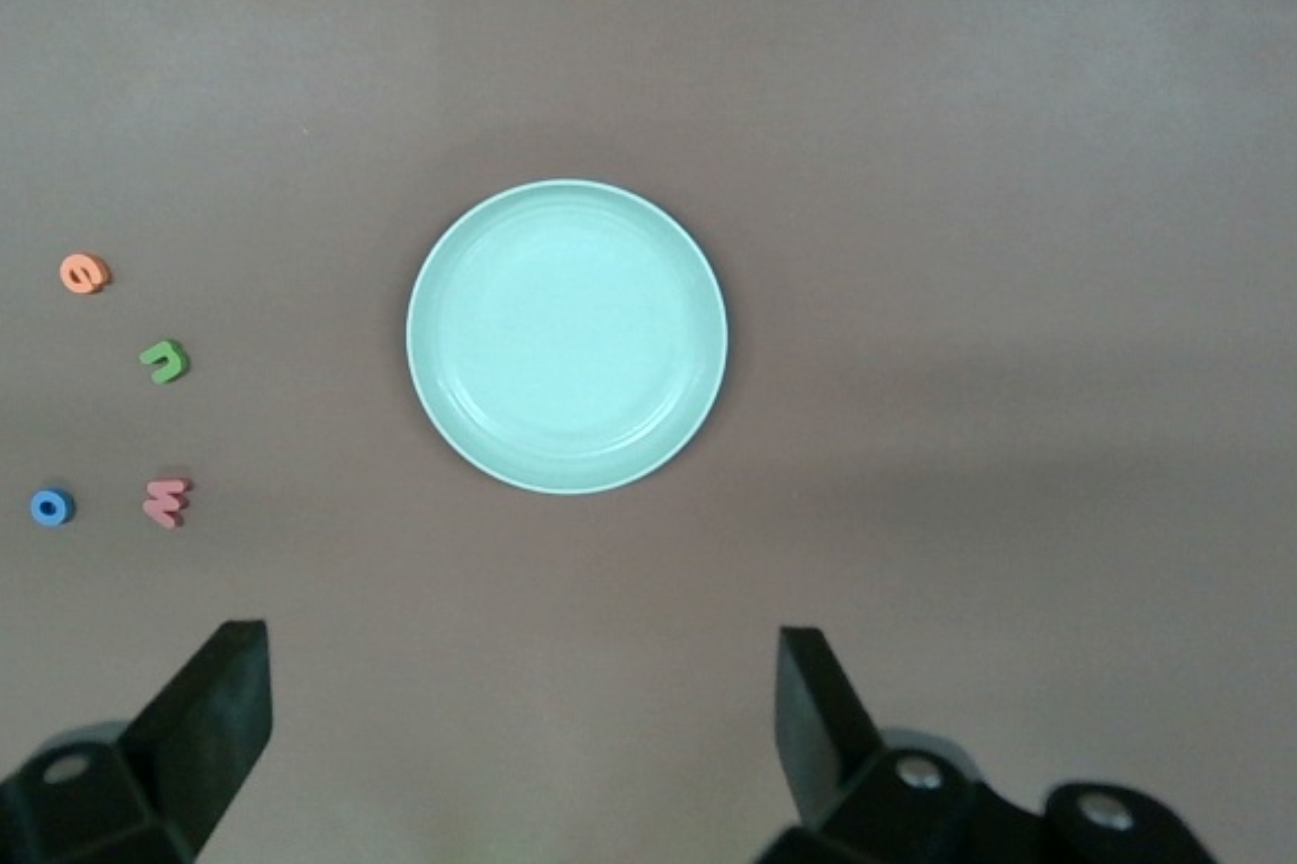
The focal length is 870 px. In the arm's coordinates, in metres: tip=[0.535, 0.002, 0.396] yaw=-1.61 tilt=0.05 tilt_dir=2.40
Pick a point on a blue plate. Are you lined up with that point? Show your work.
Blue plate: at (565, 340)
Where the gripper would land: (586, 328)
Gap right in the image ≈ -0.013 m
Gap up in the image ≈ -0.008 m
Image right, in the arm's axes = (cos(yaw), sin(yaw)) = (cos(-1.61), sin(-1.61)) = (-0.039, -0.999)
Image up, in the arm's axes = (-sin(yaw), cos(yaw)) = (0.999, -0.039)
Move = gap right · image right + gap up · image up = -0.013 · (-0.039, -0.999) + (-0.008) · (0.999, -0.039) = (-0.007, 0.013) m
Goal = tip + move = (0.535, 0.002) + (-0.007, 0.013) = (0.528, 0.015) m
Length of the move = √((-0.007)² + 0.013²) = 0.015 m
Lined up (within 0.02 m)? 0.015 < 0.02, so yes
